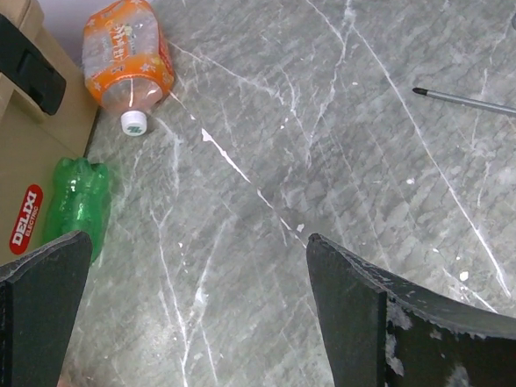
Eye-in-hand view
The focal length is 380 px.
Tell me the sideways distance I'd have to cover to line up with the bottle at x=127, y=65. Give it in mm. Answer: Left 101 millimetres.
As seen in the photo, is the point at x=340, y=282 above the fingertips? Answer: No.
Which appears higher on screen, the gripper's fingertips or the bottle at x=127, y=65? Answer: The bottle at x=127, y=65.
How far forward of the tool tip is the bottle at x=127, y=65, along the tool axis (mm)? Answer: 328 millimetres.
